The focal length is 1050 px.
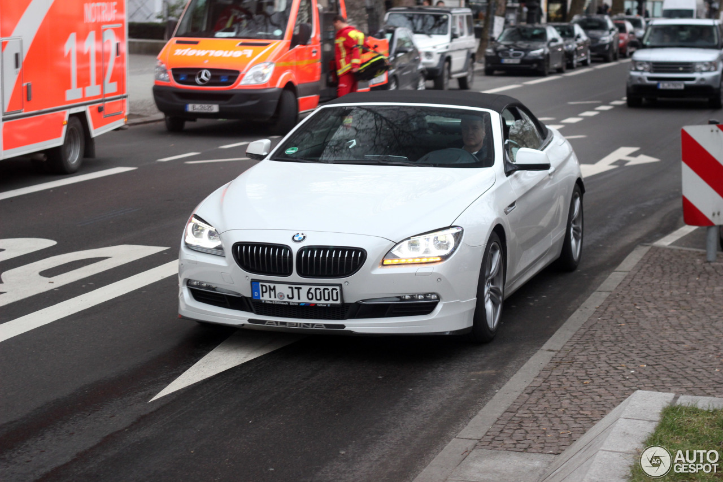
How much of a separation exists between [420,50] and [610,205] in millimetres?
15845

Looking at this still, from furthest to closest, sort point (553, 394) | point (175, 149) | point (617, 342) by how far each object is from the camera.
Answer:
point (175, 149) > point (617, 342) > point (553, 394)

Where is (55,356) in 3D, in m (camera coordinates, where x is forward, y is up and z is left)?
(6.02, -0.66, 1.75)

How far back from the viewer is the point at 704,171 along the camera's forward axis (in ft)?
27.7

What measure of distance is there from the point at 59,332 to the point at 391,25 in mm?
22736

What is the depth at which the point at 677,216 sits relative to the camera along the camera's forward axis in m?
11.1

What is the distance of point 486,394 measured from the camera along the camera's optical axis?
5508 millimetres

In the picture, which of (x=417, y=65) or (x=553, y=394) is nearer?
(x=553, y=394)

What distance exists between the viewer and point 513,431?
192 inches

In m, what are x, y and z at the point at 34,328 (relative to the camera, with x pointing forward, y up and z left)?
(6.57, -0.54, 2.04)

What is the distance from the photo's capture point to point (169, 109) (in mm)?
17375

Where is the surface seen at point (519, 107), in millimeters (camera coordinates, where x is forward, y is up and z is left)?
(7977, 1013, -1199)

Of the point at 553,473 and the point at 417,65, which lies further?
the point at 417,65

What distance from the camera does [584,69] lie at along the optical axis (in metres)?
39.0

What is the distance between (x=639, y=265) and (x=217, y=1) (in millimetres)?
11355

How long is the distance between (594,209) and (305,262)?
6.42 m

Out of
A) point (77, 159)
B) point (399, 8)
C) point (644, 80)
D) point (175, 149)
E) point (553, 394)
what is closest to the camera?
point (553, 394)

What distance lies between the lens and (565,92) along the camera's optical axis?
28.0m

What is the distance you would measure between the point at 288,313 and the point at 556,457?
191 centimetres

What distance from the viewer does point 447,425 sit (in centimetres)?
506

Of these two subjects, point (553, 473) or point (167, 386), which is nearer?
point (553, 473)

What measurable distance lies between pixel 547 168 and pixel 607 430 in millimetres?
2843

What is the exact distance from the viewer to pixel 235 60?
16953mm
